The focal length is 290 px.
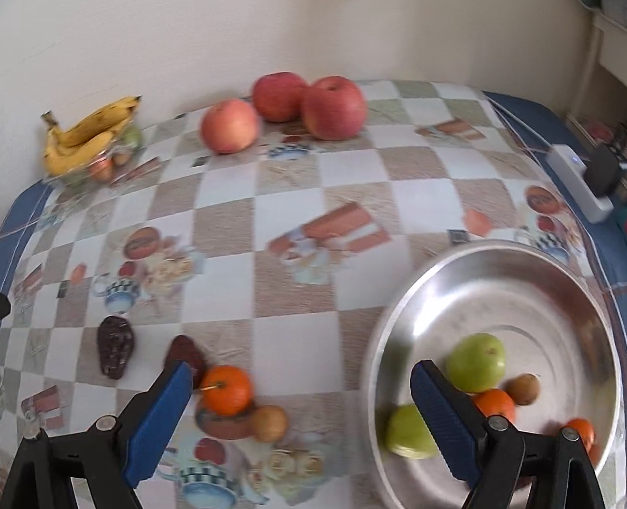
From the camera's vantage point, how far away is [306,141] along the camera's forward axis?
321mm

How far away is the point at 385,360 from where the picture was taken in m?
0.17

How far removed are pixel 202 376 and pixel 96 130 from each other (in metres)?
0.39

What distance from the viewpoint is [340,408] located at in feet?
0.57

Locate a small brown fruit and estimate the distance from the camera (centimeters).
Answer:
(268, 423), 15.3 centimeters

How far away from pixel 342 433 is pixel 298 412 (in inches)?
1.32

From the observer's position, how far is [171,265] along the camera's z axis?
0.813 feet

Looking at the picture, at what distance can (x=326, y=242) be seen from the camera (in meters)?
0.24

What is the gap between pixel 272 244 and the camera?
0.24 metres

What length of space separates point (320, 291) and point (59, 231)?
39.8cm

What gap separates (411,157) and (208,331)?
25.6 centimetres

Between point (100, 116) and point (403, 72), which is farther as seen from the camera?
point (403, 72)

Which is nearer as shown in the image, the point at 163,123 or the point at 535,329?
the point at 535,329

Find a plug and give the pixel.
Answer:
(604, 170)

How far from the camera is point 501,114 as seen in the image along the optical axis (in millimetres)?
336

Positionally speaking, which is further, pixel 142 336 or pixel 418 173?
pixel 418 173

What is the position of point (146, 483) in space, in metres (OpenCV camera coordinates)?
(-0.128, 0.172, 0.142)

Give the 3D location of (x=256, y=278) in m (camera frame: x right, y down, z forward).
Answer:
(-0.046, 0.019, 0.231)

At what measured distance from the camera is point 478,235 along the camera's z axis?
22.9cm

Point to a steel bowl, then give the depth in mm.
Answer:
[538, 269], 185 mm
